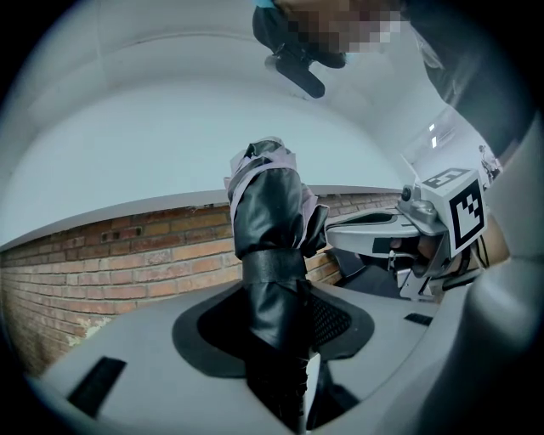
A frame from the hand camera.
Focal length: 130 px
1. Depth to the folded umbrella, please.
About 9.5 centimetres.
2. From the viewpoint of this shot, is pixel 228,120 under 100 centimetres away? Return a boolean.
true
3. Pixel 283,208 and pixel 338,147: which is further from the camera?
Pixel 338,147, by depth.
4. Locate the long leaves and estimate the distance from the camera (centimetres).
No long leaves in view, so I can't say.
